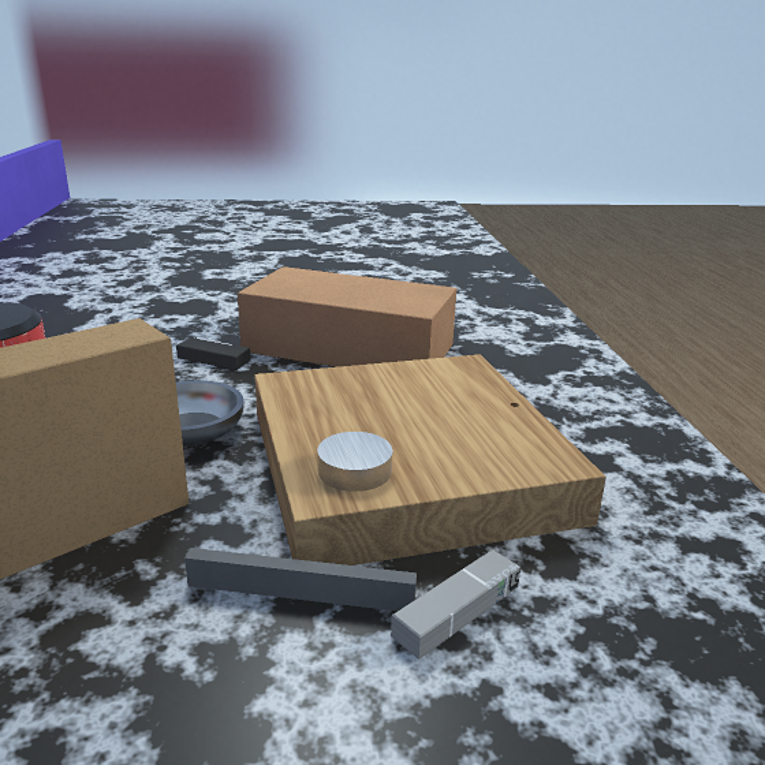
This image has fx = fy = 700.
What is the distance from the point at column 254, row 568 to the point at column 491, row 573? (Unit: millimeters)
128
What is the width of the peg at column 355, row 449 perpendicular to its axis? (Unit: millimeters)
46
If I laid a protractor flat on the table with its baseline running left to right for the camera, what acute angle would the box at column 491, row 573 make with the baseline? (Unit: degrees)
42
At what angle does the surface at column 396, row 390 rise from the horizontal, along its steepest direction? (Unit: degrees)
0
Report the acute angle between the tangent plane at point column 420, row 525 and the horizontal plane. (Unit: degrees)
90
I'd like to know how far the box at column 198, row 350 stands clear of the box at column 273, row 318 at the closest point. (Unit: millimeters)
16
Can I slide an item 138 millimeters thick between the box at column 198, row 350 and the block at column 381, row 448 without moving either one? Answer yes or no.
no
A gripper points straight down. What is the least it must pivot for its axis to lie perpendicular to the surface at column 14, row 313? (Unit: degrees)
0
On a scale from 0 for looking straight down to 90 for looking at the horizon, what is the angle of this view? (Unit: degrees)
65
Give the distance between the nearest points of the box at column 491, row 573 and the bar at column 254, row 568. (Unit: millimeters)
5
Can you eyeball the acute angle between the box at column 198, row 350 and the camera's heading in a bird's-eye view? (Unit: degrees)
69
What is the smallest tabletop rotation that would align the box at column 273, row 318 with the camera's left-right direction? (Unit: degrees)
18
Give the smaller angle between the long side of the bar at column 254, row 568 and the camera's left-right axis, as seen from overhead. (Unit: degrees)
8
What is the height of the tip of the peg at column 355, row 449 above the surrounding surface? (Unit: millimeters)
15
